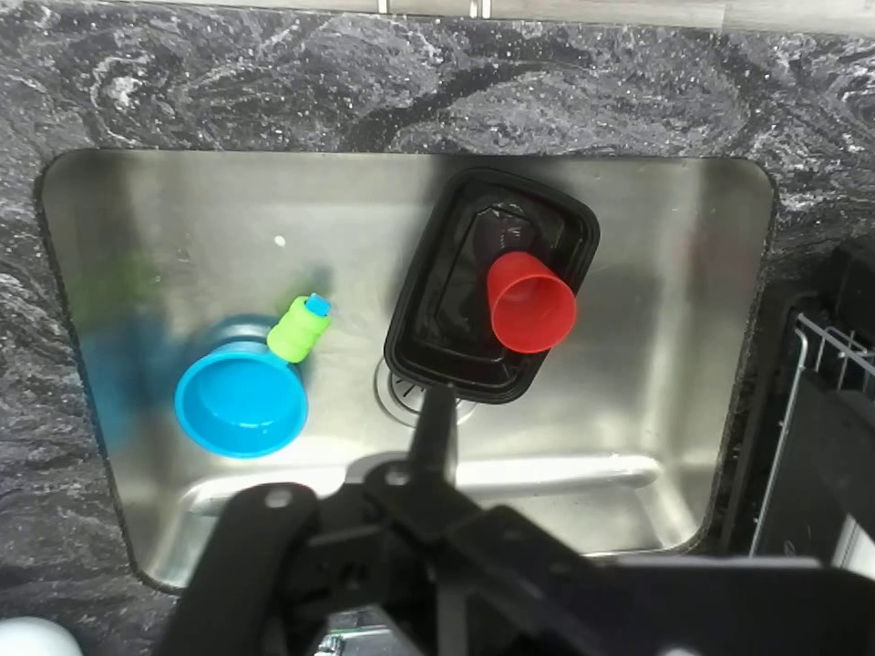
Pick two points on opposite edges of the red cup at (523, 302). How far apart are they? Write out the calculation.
Physical size: about 7.7 cm
Opposite edges: (489, 307), (573, 295)
Apparent size = sqrt((573 - 489)^2 + (307 - 295)^2) = 85 px
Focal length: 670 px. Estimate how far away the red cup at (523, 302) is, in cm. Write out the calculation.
Distance = focal length * physical size / apparent size = 670 * 7.7 / 85 = 60.7 cm
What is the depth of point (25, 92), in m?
0.406
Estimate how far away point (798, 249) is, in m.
0.544
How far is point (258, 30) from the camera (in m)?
0.406
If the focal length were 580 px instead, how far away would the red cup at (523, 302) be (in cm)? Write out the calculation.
Distance = focal length * physical size / apparent size = 580 * 7.7 / 85 = 52.5 cm
